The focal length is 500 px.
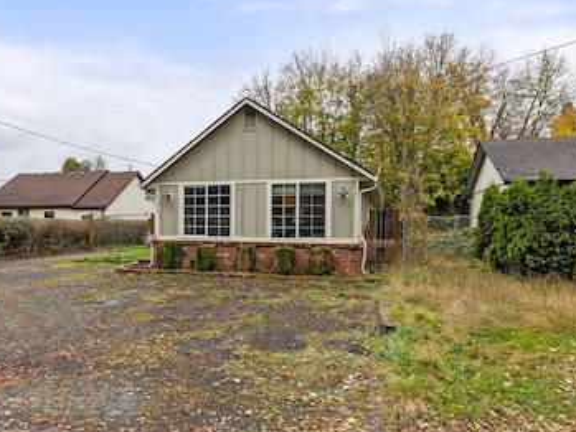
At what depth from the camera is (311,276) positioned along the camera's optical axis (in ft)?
41.5

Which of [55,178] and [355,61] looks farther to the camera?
[55,178]

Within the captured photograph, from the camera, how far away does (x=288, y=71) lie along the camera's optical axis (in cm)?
2612

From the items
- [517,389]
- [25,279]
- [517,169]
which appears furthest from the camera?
[517,169]

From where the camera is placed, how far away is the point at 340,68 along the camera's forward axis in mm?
24967

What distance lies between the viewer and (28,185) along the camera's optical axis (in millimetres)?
32800

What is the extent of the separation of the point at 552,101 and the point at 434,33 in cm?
796

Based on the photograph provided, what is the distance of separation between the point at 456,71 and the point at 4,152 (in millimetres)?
27938

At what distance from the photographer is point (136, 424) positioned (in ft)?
12.0

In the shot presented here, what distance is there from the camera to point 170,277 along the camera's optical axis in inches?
493

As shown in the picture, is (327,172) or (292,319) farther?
(327,172)

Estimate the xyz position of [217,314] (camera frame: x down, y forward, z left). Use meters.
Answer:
(1.58, 7.95, 1.16)

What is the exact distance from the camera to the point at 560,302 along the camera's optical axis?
804 centimetres

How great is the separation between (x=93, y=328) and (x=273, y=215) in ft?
23.2

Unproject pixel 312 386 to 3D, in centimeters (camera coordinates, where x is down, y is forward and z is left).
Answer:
(157, 465, -21)

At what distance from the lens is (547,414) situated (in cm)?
433

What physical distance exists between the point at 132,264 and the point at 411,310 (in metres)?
9.19

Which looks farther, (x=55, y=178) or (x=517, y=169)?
(x=55, y=178)

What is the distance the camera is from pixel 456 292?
30.7ft

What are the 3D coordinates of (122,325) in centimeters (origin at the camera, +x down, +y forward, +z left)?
(158, 693, 238)

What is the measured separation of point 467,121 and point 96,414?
26.5 meters

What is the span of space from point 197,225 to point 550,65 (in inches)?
918

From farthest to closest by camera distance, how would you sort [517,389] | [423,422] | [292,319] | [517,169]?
[517,169]
[292,319]
[517,389]
[423,422]
